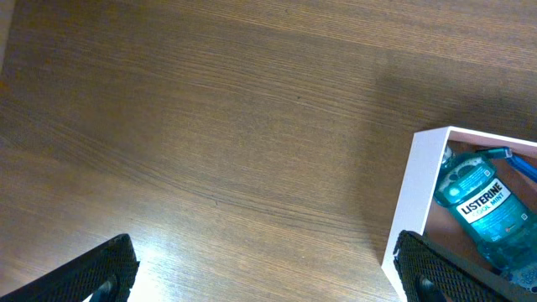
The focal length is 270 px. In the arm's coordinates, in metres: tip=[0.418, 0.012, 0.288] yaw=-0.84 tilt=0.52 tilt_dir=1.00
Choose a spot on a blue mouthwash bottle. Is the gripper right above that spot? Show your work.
Blue mouthwash bottle: pixel (492, 215)
Spot straight below the gripper: (300, 183)
Gap right in the image ≈ 0.227 m
Gap up in the image ≈ -0.030 m
Image right, in the arm's axes = (cos(yaw), sin(yaw)) = (cos(-0.84), sin(-0.84)) = (0.667, -0.745)
Image up, in the arm's axes = (-sin(yaw), cos(yaw)) = (0.745, 0.667)
Move = gap right · image right + gap up · image up = 0.227 · (0.667, -0.745) + (-0.030) · (0.745, 0.667) = (0.129, -0.189) m
New position = tip + move = (0.418, 0.012) + (0.129, -0.189) = (0.547, -0.177) m
Distance to move = √(0.129² + (-0.189)²) = 0.229 m
Lined up (within 0.02 m)? 0.229 ≥ 0.02, so no
